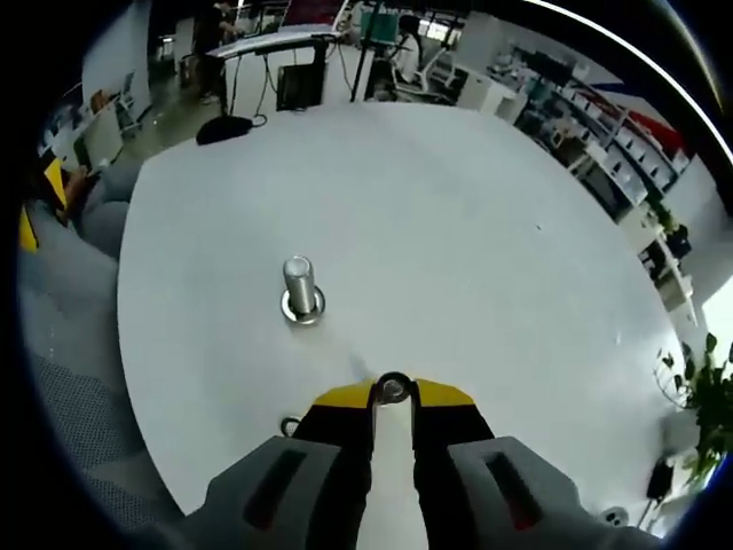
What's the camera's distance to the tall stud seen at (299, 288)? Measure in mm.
about 149 millimeters
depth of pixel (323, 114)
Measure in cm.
about 41.5 centimeters
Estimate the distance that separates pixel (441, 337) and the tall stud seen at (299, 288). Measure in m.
about 0.132 meters
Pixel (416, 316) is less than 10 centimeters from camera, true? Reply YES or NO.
NO
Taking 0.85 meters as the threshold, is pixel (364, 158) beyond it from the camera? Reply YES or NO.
NO
